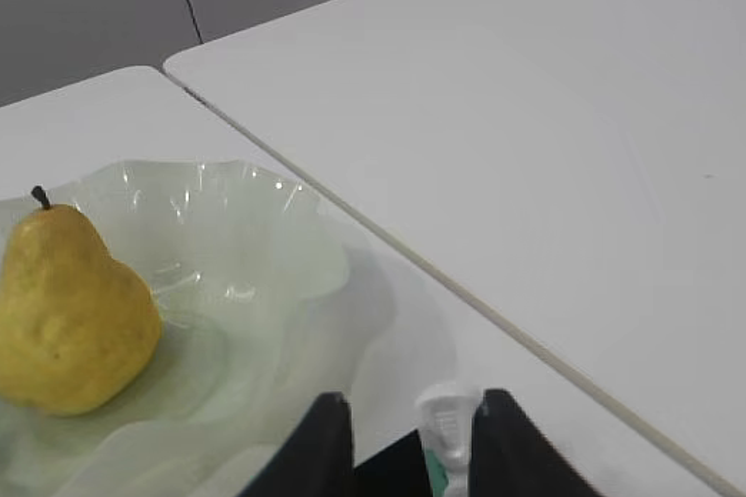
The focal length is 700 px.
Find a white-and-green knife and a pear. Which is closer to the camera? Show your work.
White-and-green knife: at (449, 466), depth ≈ 15.4 cm
Pear: at (66, 324), depth ≈ 28.8 cm
Compare the depths: 15.4 < 28.8
Closer to the camera: white-and-green knife
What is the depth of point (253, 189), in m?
0.371
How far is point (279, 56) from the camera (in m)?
0.675
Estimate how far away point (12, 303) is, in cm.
28.5
